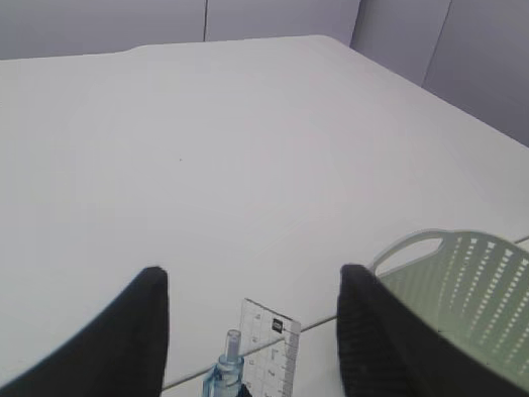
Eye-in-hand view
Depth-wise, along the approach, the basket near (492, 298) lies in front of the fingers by 22.1 cm.
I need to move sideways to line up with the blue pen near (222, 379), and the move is 1.2 cm left.
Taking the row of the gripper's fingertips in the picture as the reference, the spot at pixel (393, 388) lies below it.
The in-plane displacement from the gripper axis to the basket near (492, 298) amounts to 18.4 cm right and 15.6 cm down.
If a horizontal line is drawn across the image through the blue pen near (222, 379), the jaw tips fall above it.
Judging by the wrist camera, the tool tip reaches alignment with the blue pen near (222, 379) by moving down.
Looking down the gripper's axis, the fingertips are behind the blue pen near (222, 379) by 5.5 cm.
